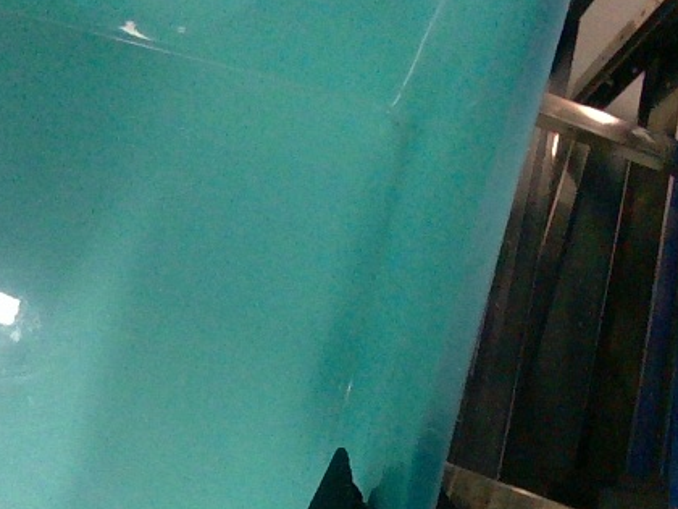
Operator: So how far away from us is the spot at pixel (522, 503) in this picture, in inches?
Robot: roughly 8.6 inches
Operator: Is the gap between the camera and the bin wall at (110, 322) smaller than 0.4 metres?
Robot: yes
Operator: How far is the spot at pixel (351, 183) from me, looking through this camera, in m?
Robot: roughly 0.187 metres
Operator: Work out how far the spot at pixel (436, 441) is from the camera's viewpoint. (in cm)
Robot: roughly 7.5 centimetres
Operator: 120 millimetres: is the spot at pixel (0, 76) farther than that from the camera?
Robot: yes
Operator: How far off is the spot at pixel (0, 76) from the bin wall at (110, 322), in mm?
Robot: roughly 80 millimetres
